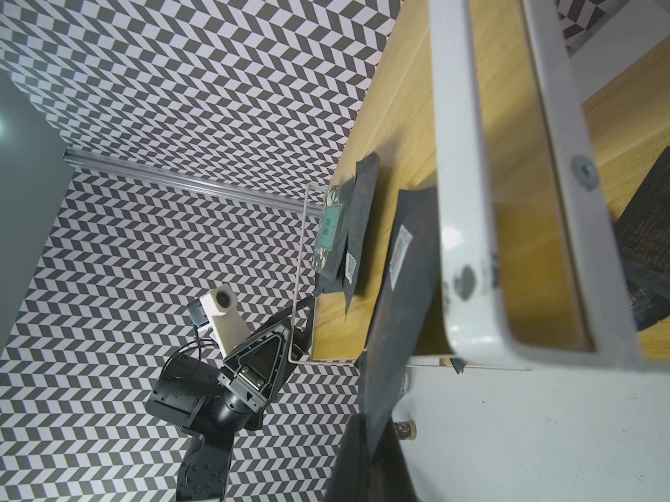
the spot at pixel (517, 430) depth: 0.39 m.
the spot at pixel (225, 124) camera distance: 0.65 m.
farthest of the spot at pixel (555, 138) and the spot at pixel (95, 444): The spot at pixel (95, 444).
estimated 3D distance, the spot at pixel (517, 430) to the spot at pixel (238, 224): 0.79 m.
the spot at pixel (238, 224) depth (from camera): 0.86 m.
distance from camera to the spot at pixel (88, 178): 0.79 m.
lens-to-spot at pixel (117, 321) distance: 0.73 m.
